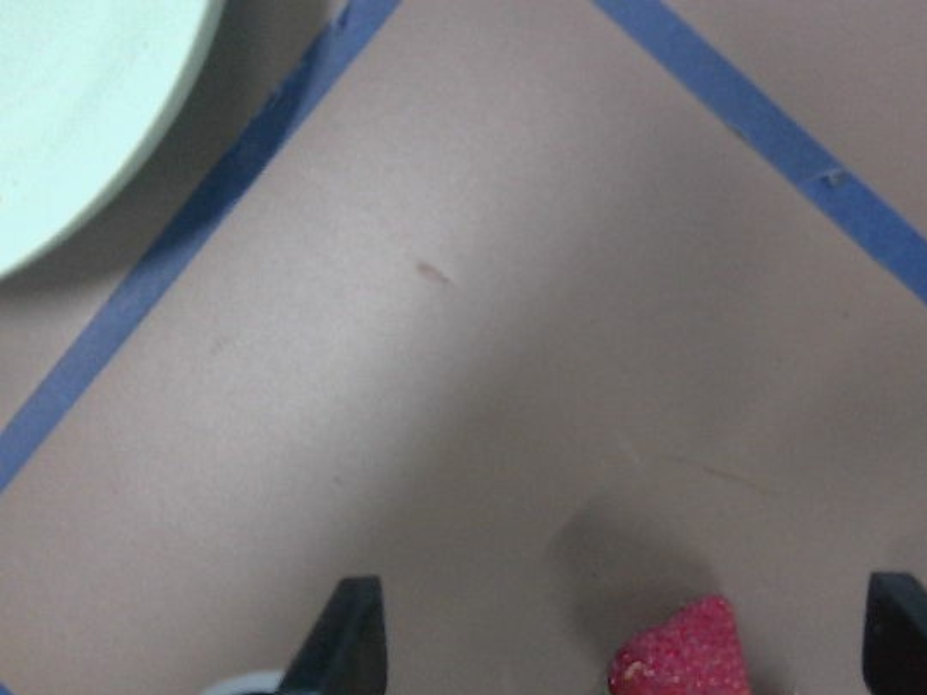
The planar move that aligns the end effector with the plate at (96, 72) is 12 centimeters left and 11 centimeters up.
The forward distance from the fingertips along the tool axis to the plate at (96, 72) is 4 centimeters.
